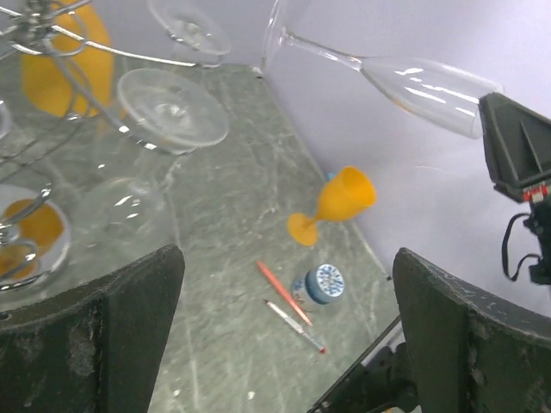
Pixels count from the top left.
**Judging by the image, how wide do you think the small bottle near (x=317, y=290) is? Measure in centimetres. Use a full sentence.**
In reality, the small bottle near (x=317, y=290) is 6.1 centimeters wide.

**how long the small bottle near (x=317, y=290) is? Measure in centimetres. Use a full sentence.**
Taking its longest dimension, the small bottle near (x=317, y=290) measures about 8.9 centimeters.

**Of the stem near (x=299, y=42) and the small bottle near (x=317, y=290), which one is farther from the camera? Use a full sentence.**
Seen from the camera, of the small bottle near (x=317, y=290) and the stem near (x=299, y=42) the further one is the stem.

